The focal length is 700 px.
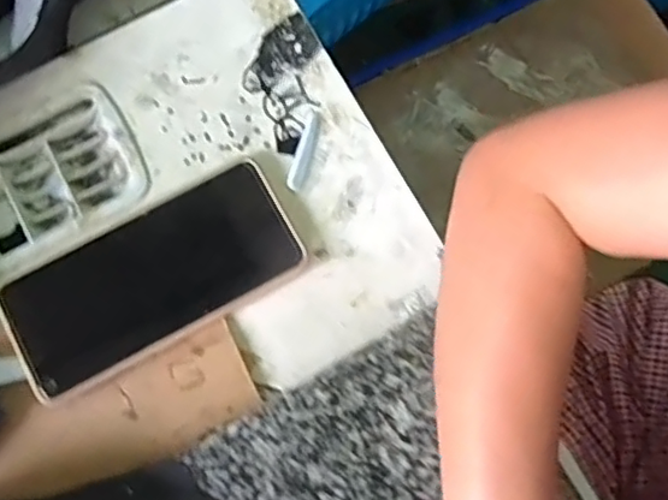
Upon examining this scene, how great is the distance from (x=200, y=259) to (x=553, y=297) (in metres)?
1.311

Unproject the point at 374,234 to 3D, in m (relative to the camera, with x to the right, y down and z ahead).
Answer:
(0.024, -0.009, 0.405)

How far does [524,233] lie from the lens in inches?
12.38

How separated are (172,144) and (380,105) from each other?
0.397 m

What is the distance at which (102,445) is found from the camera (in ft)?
1.257

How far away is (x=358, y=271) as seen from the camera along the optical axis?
15.76 inches

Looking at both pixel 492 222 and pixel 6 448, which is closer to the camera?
pixel 492 222

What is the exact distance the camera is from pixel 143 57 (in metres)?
0.423

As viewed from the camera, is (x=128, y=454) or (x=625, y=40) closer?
(x=128, y=454)

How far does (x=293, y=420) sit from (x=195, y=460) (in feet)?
0.177

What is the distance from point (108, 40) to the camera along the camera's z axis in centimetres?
42.3

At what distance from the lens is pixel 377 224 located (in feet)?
1.331

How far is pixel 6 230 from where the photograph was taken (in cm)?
41.4

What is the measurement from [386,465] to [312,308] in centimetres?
9.3

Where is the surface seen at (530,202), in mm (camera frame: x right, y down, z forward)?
(89, -22, 316)

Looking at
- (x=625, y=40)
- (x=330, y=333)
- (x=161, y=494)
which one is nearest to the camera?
(x=161, y=494)

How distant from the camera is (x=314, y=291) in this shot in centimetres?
39.6

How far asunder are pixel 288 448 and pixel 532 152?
19.3 centimetres

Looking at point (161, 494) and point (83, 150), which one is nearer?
point (161, 494)

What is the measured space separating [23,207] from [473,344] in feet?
0.903

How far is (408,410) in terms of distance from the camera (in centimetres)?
37.0

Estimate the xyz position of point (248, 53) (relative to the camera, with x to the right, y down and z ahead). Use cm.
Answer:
(-5.3, -12.2, 42.5)

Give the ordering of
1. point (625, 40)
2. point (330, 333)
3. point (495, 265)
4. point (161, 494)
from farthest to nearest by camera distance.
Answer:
1. point (625, 40)
2. point (330, 333)
3. point (161, 494)
4. point (495, 265)
